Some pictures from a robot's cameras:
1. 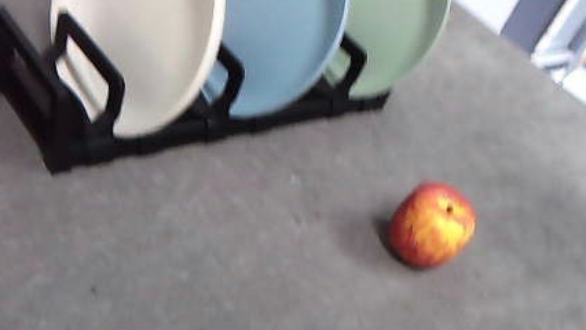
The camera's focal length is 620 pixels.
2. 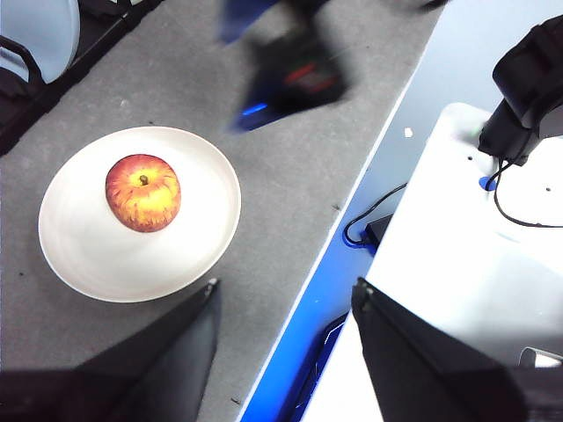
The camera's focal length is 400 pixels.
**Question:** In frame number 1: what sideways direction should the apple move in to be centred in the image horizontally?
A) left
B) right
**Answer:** A

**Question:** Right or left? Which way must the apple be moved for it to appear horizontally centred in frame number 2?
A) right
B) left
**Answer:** A

